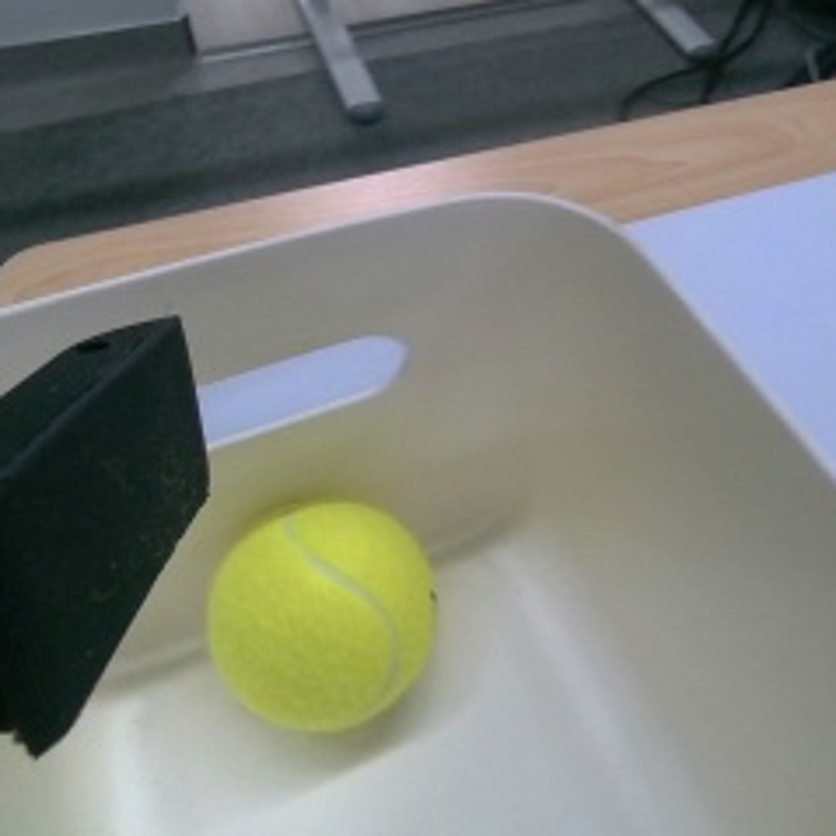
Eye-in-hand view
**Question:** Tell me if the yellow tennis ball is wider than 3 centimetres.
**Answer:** Yep

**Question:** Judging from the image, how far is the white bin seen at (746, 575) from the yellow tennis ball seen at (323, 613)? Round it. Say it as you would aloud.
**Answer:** Eleven centimetres

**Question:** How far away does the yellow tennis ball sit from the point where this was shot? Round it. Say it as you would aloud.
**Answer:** Twenty-one centimetres

